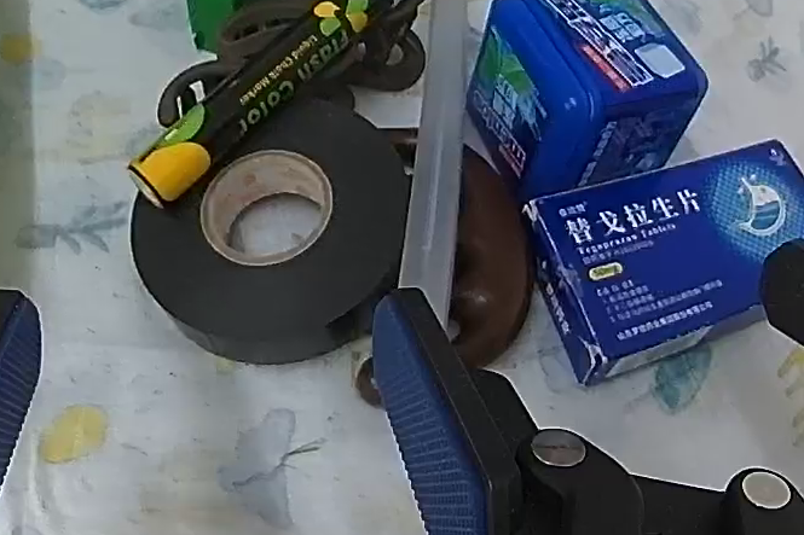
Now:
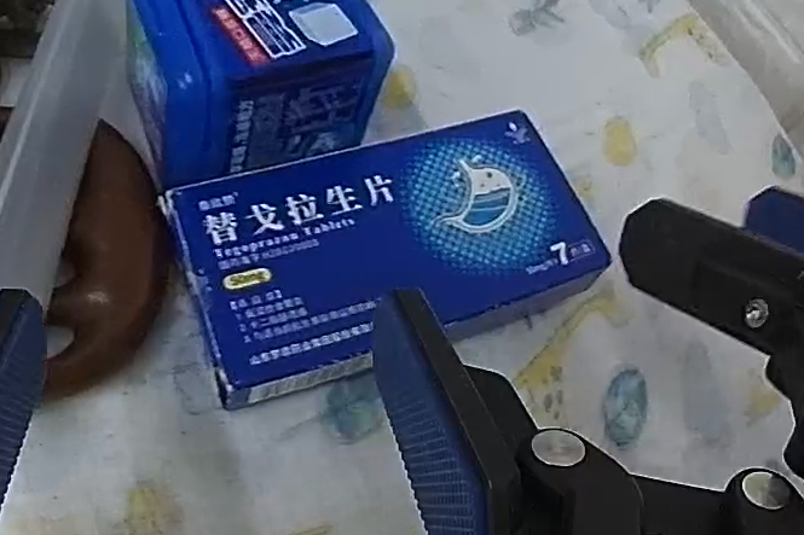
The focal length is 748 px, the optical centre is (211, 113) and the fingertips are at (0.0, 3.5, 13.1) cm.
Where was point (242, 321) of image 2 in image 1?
[608, 305]
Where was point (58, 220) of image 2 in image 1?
[453, 224]
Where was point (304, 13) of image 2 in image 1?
[645, 52]
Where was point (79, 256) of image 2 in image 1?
[463, 257]
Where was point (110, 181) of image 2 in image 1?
[479, 193]
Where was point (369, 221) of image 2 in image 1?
[686, 226]
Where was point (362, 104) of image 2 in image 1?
[678, 130]
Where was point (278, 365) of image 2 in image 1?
[637, 340]
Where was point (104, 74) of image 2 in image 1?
[462, 101]
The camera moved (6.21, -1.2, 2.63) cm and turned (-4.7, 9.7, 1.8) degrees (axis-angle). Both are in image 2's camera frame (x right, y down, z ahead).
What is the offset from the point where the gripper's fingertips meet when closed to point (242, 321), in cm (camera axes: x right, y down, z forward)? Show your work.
Match in image 1: (608, 305)
Lens distortion: too large to triangulate
Depth ≈ 14.8 cm
Right of the camera = (x − centre x) × depth / focal length = (242 − 211) × 14.8 / 748 = 0.6 cm
Down from the camera = (y − centre y) × depth / focal length = (321 − 113) × 14.8 / 748 = 4.1 cm
Offset = (right, down, depth) − fingertips = (0.6, 4.1, 14.8) − (0.0, 3.5, 13.1) = (0.6, 0.6, 1.7) cm
If I closed now, would that point be between the fingertips? maybe
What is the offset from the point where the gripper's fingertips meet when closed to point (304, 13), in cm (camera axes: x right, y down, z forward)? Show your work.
Match in image 1: (645, 52)
Lens distortion: too large to triangulate
Depth ≈ 15.9 cm
Right of the camera = (x − centre x) × depth / focal length = (304 − 211) × 15.9 / 748 = 2.0 cm
Down from the camera = (y − centre y) × depth / focal length = (13 − 113) × 15.9 / 748 = -2.1 cm
Offset = (right, down, depth) − fingertips = (2.0, -2.1, 15.9) − (0.0, 3.5, 13.1) = (2.0, -5.6, 2.8) cm
If I closed now, would that point be between the fingertips? no
